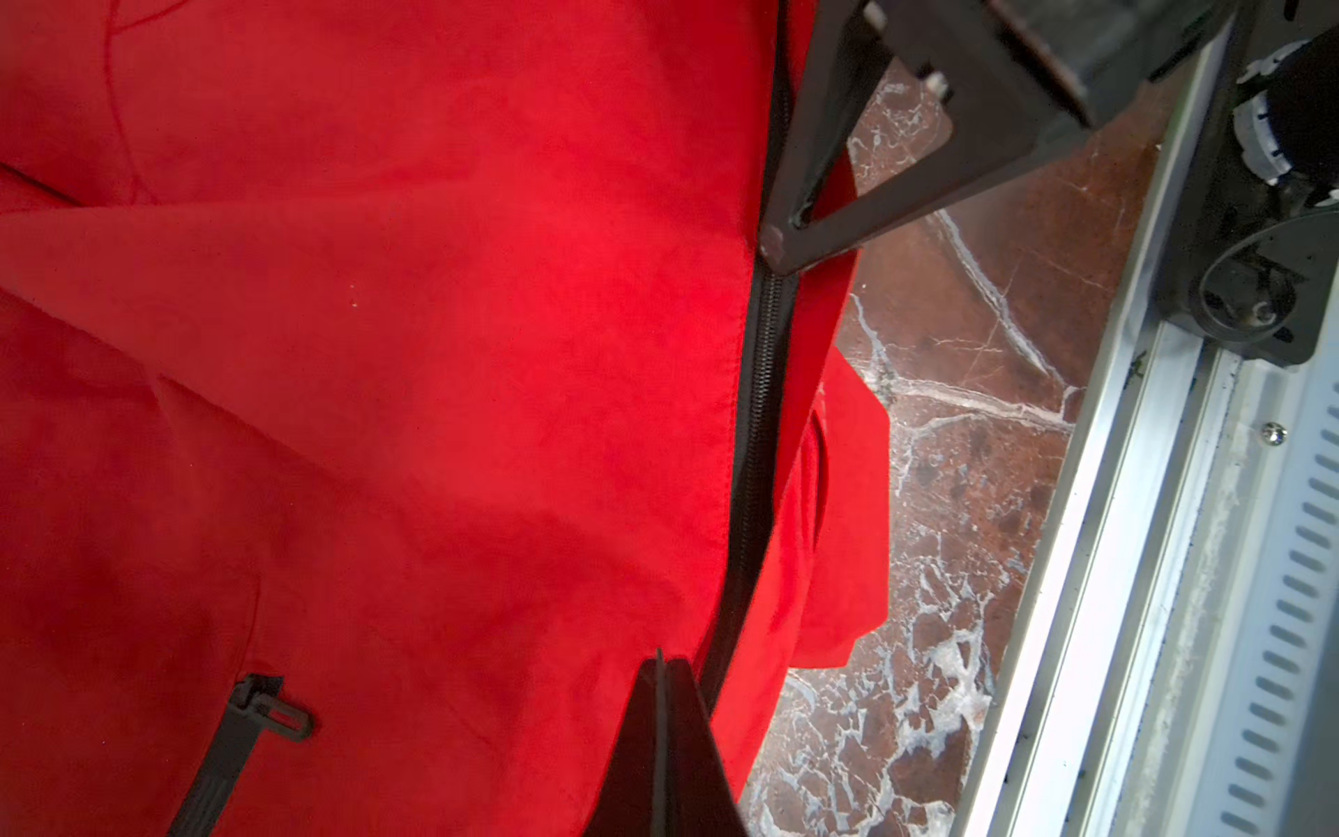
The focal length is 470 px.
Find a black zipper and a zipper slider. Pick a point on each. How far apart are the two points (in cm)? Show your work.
Black zipper: pixel (774, 289), depth ~ 16.4 cm
Zipper slider: pixel (253, 702), depth ~ 16.5 cm
Gap in the image plane ~ 22.8 cm
Depth gap = 16.5 - 16.4 = 0.1 cm
Total distance = sqrt(gap in the image plane**2 + depth gap**2) = sqrt(22.8**2 + 0.1**2) = 22.8 cm
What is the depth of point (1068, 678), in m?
0.203
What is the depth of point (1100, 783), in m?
0.200
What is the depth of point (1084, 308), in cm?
21.7
